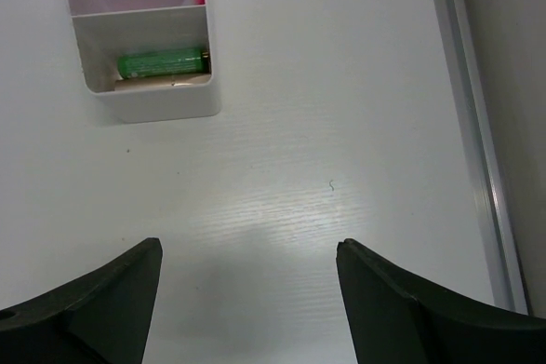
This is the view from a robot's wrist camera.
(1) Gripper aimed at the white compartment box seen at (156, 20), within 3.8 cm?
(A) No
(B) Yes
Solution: A
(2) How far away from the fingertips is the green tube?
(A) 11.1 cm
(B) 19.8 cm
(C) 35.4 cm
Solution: B
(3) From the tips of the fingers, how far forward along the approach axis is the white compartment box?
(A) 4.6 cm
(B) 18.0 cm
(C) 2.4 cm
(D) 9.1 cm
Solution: B
